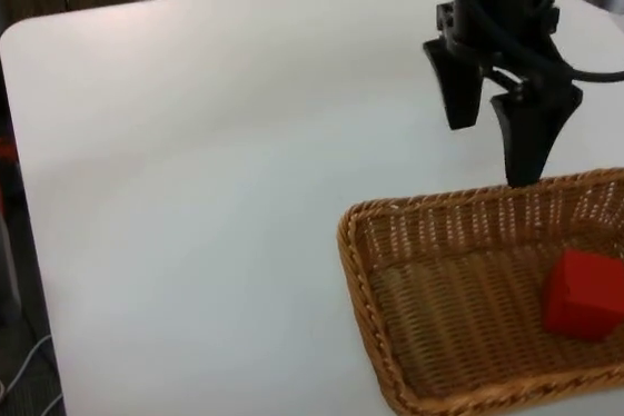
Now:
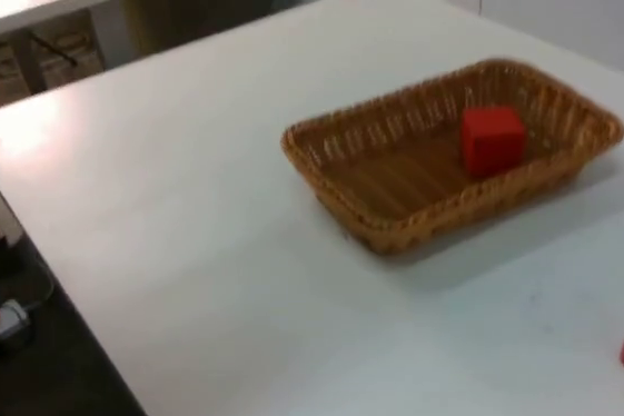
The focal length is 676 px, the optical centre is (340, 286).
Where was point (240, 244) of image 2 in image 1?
[258, 330]
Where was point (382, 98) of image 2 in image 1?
[478, 191]
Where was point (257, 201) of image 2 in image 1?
[294, 269]
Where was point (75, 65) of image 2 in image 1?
out of view
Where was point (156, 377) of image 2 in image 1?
out of view
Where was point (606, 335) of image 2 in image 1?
out of view
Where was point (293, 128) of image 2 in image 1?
[359, 210]
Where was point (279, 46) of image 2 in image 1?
[388, 20]
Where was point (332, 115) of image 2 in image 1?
[410, 200]
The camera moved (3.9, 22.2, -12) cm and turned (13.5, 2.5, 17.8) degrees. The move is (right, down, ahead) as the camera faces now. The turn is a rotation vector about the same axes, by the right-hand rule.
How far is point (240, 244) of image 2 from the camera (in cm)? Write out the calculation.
In image 1: (258, 330)
Lens distortion: small
With the camera's turn undone = (258, 330) rotated by (-13.5, -2.5, -17.8) degrees = (267, 523)
Parallax in y = 523 - 244 = 279 px
Pixels from centre = 523 - 286 = 237 px
Depth = (focal length · move down - pixels from centre · move ahead) / parallax = (676 · 22.2 - 237 · (-12)) / 279 = (15007.2 - (-2844)) / 279 = 17851.2 / 279 = 64.0 cm
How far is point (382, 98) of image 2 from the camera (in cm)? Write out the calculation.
In image 1: (478, 191)
Lens distortion: small
With the camera's turn undone = (478, 191) rotated by (-13.5, -2.5, -17.8) degrees = (436, 316)
Parallax in y = 316 - 98 = 218 px
Pixels from centre = 316 - 286 = 30 px
Depth = (focal length · move down - pixels from centre · move ahead) / parallax = (676 · 22.2 - 30 · (-12)) / 218 = (15007.2 - (-360)) / 218 = 15367.2 / 218 = 70.5 cm
